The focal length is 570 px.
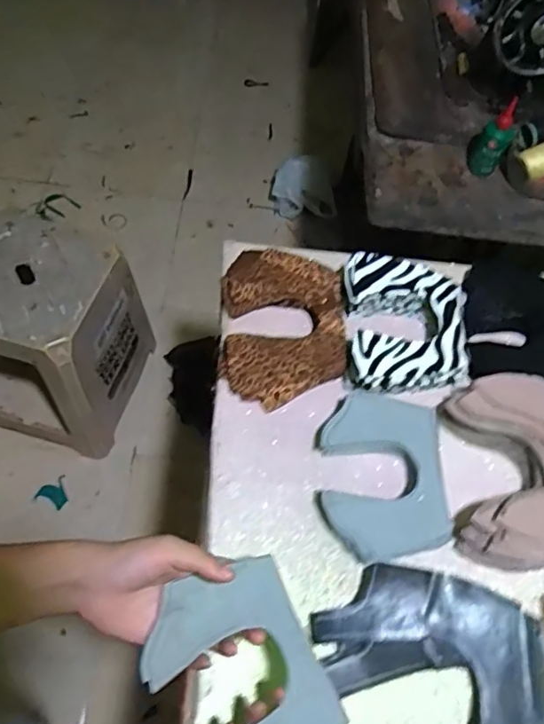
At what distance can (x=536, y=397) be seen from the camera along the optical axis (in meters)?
0.58

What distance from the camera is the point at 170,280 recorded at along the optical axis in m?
1.50

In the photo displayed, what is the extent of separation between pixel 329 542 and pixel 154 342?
0.92 metres

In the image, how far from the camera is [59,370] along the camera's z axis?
1037 mm

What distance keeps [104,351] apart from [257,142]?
99.7 centimetres

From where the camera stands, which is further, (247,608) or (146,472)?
(146,472)

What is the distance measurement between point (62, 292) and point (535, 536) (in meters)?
0.85

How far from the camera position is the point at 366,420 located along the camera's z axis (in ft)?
1.91

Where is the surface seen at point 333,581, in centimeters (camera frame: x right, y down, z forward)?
(5.6, 19.9, 53.5)

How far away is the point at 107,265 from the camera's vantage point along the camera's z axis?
3.459 ft

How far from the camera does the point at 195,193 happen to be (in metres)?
1.70

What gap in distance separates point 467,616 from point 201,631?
226 mm

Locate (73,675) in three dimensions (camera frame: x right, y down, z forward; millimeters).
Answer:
(-353, 557, 1087)

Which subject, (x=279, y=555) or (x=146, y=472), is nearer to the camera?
(x=279, y=555)

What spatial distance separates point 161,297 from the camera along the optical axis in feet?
4.85

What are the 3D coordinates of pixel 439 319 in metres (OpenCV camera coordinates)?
(0.190, -0.048, 0.638)

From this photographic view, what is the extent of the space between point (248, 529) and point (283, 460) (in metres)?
0.08

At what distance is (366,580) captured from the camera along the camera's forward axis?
0.53 m

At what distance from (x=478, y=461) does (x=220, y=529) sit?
10.64 inches

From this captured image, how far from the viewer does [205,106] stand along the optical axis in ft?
6.00

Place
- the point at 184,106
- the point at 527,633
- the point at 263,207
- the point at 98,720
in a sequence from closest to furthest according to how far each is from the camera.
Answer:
1. the point at 527,633
2. the point at 98,720
3. the point at 263,207
4. the point at 184,106

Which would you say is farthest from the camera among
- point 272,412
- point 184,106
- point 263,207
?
point 184,106

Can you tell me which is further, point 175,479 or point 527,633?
point 175,479
